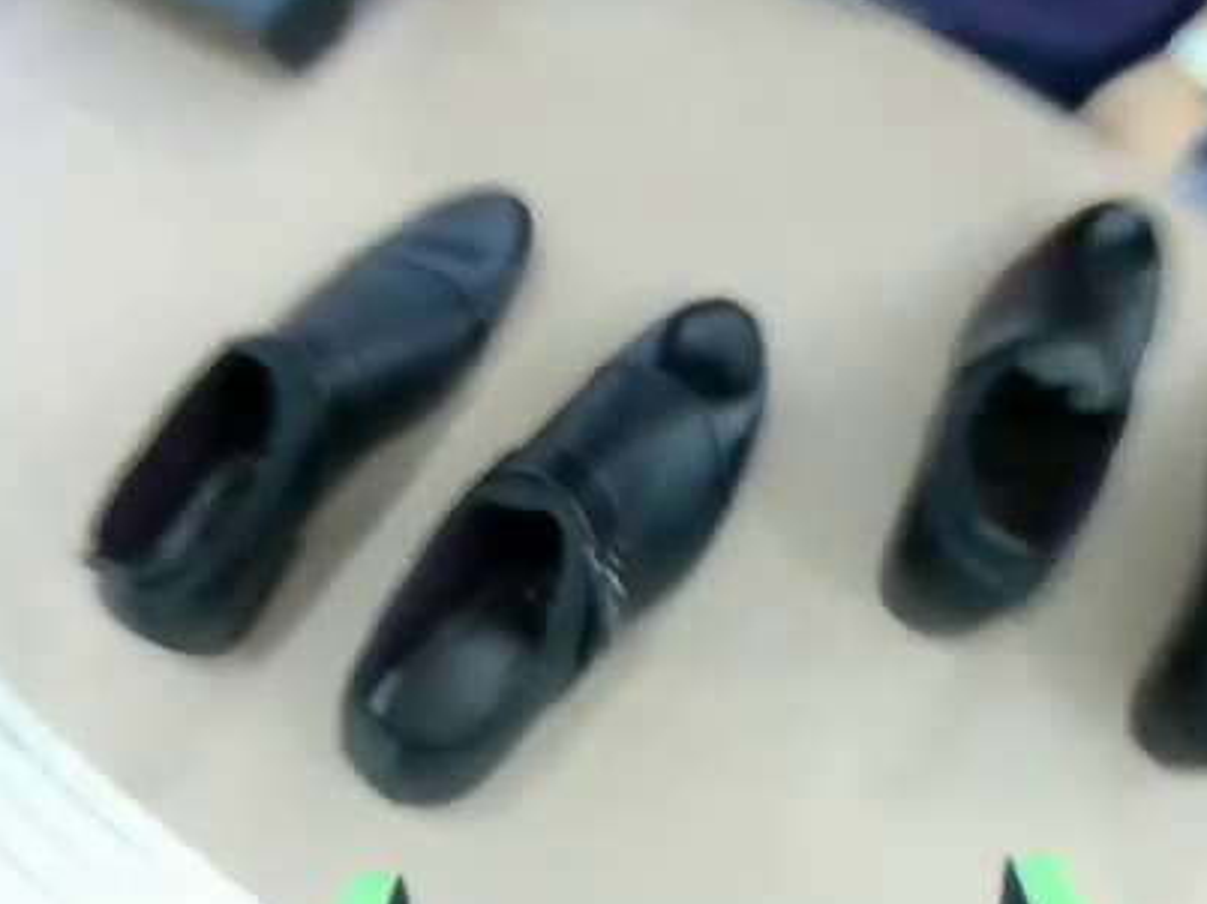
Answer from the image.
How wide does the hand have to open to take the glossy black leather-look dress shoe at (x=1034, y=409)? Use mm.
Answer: Roughly 77 millimeters
